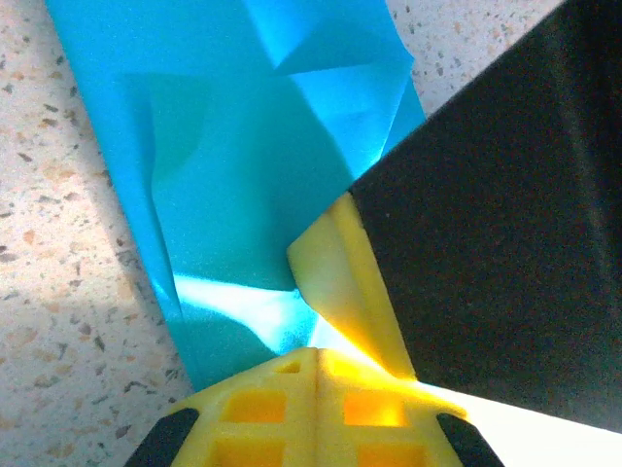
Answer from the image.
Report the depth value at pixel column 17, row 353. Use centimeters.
Approximately 7.2 cm.

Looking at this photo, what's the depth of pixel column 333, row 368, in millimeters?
80 mm.

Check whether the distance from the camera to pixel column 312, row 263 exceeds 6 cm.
yep

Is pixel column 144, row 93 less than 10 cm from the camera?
yep

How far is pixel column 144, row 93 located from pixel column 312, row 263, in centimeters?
I'd say 5.4 cm.

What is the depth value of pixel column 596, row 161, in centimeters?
Its depth is about 4.2 cm.

